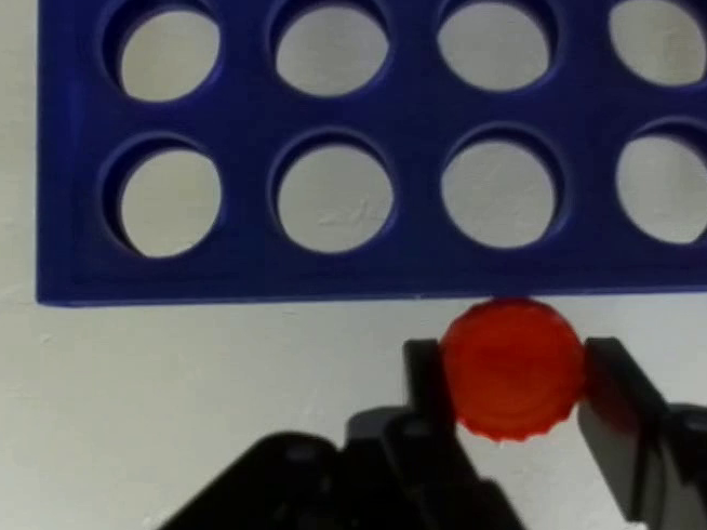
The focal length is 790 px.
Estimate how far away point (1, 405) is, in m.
0.287
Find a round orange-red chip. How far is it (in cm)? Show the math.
Position in the image: (510, 345)
Edge pixels: (512, 300), (512, 439)
Apparent size = 439 - 300 = 139 px
Physical size ≈ 2.8 cm
Depth = focal length * physical size / apparent size = 790 * 2.8 / 139 = 15.9 cm
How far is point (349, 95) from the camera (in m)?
0.162
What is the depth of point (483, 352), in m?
0.160
